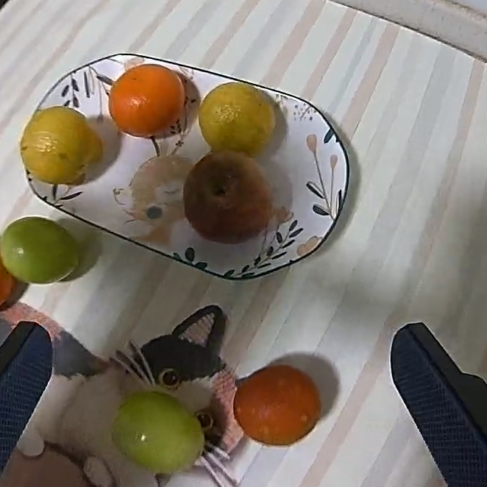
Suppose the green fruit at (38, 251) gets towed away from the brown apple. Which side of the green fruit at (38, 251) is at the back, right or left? right
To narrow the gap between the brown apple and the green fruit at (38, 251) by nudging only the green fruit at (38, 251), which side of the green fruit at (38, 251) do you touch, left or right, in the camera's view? left
